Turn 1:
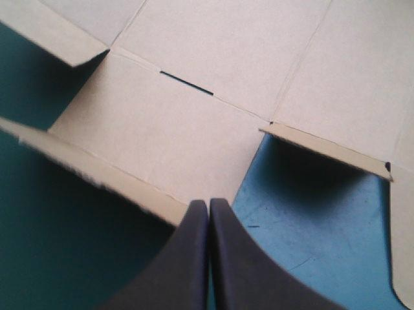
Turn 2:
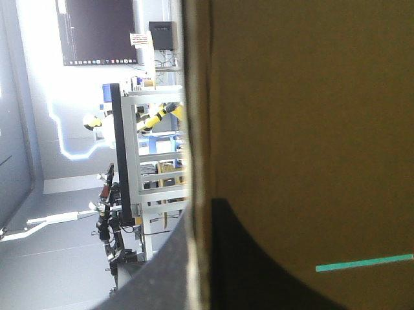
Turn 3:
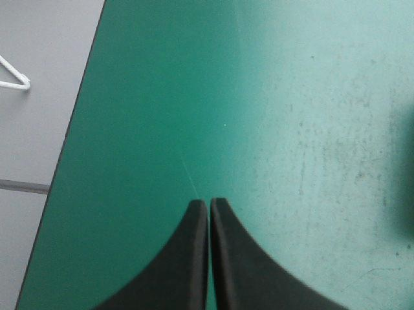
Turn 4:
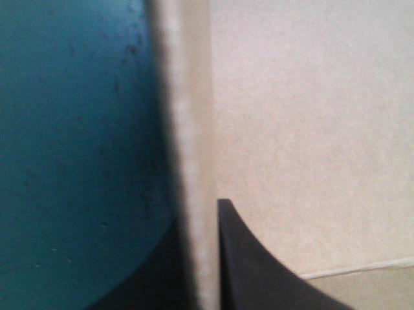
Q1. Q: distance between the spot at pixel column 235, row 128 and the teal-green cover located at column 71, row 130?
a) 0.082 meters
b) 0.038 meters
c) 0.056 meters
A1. a)

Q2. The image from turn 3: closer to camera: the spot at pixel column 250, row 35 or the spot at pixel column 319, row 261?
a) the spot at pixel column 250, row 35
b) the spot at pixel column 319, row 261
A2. b)

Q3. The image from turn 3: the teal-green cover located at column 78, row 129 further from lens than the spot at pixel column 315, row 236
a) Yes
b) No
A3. a)

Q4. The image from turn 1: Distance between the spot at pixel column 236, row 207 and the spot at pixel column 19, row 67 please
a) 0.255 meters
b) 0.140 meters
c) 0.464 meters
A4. a)

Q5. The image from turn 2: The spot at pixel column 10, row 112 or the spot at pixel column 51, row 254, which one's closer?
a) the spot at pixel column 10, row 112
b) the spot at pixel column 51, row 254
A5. b)

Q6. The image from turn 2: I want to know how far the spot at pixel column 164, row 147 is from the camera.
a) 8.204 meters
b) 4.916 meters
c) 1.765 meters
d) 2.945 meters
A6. b)

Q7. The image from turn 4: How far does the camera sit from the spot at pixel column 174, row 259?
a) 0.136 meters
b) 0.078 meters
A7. b)

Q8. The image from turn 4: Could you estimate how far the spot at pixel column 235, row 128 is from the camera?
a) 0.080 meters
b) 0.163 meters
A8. b)

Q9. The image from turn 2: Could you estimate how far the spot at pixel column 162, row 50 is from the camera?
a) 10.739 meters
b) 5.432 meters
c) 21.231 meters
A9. b)

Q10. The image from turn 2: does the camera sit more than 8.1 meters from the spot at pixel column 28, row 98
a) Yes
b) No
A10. b)

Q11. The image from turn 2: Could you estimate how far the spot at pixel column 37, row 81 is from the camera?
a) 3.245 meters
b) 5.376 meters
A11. b)

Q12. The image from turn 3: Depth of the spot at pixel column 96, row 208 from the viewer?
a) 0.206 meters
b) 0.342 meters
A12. b)

